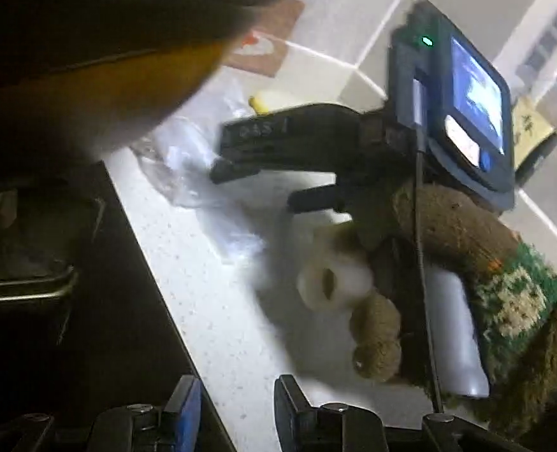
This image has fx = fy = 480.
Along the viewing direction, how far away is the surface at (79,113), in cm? roughly 10.9 cm
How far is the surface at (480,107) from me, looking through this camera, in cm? roughly 18.9 cm
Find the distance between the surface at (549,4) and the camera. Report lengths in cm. roughly 51.7 cm
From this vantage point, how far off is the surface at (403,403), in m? roughly 0.271 m
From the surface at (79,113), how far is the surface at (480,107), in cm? roughly 16.0 cm
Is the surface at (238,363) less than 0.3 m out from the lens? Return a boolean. true
